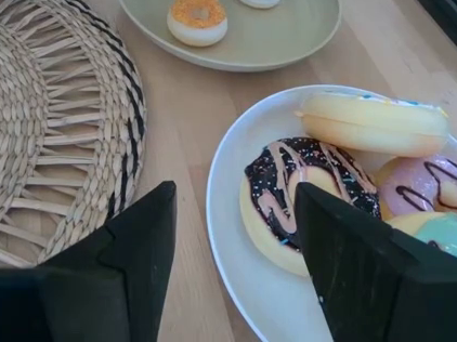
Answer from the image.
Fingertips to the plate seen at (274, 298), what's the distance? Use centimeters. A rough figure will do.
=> It's 11 cm.
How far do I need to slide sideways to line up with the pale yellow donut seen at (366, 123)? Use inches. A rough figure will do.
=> Probably 3 in right.
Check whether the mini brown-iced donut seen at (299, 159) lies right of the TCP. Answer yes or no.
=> yes
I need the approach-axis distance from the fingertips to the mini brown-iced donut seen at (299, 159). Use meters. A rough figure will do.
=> Around 0.10 m to go.
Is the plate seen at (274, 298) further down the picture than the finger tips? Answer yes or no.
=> Yes.
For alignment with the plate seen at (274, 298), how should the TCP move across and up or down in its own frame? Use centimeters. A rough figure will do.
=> To center the plate seen at (274, 298) on the tool axis, the gripper moves 3 cm right and 9 cm down.
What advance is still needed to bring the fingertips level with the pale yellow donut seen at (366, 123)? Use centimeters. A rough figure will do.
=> The pale yellow donut seen at (366, 123) is 9 cm ahead.
